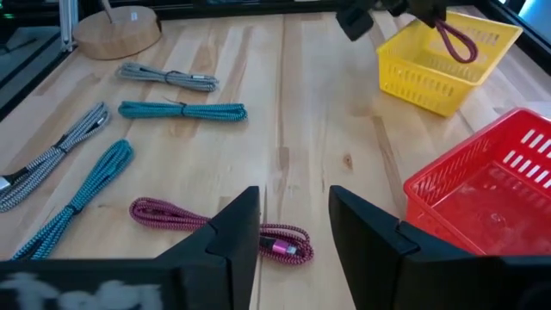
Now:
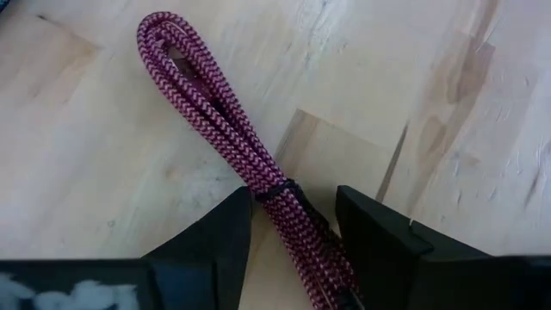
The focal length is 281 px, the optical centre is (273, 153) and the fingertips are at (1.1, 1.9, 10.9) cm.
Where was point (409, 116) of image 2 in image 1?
[265, 182]
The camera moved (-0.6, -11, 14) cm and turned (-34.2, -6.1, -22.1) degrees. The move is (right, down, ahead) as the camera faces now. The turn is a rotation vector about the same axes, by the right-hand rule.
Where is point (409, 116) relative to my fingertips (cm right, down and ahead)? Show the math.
Same point in image 1: (265, 182)
Lens distortion: small
With the camera's turn undone = (265, 182) rotated by (34.2, 6.1, 22.1) degrees = (320, 7)
Shift in y = 7 - 116 = -109 px
Pixels from centre = 7 - 153 = -146 px
Depth = (focal length * move down - pixels from centre * move ahead) / shift = (281 * (-11) - (-146) * 14) / (-109) = (-3091 - (-2044)) / (-109) = -1047 / (-109) = 9.6 cm
Right of the camera = (x - centre x) * depth / focal length = (409 - 273) * 9.6 / 281 = 4.6 cm
Down from the camera = (y - centre y) * depth / focal length = (116 - 153) * 9.6 / 281 = -1.3 cm
Offset = (right, down, depth) - fingertips = (4.6, -1.3, 9.6) - (1.1, 1.9, 10.9) = (3.5, -3.2, -1.3) cm
Would the fingertips close on that exact spot? no
